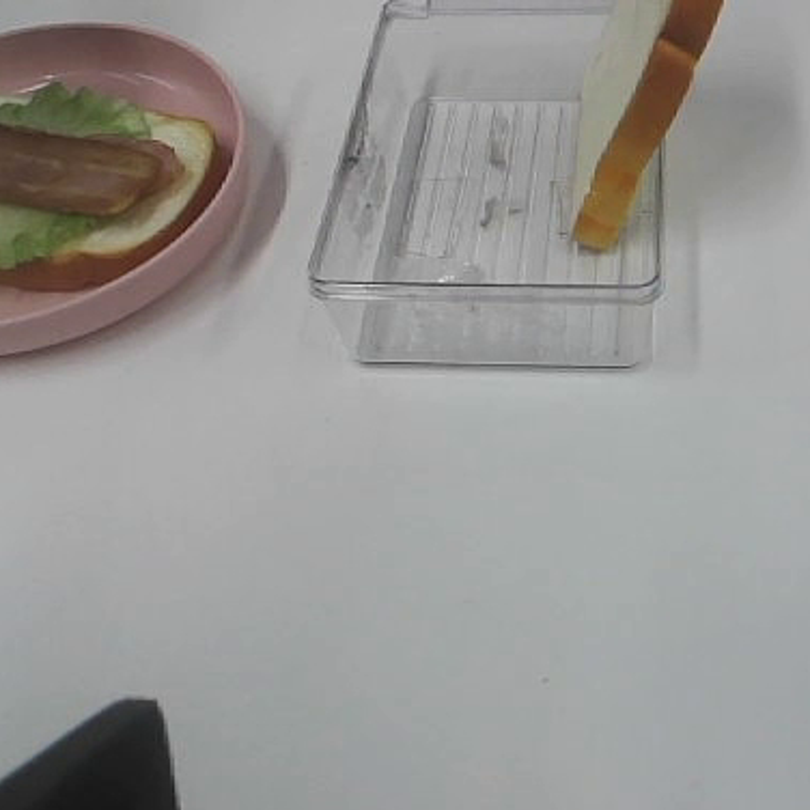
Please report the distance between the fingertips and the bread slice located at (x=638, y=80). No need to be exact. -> 32 cm in a straight line.
